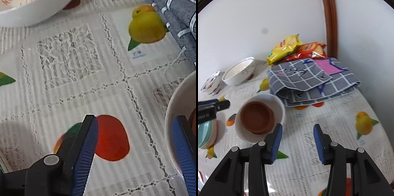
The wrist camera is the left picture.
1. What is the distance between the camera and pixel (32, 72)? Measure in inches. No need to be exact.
~11 in.
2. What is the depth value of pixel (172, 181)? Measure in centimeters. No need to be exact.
~19 cm.
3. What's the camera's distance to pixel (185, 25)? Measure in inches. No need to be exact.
~9 in.
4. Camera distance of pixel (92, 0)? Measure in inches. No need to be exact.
~12 in.
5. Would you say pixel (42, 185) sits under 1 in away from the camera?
No.
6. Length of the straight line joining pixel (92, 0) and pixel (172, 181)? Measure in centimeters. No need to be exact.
~28 cm.
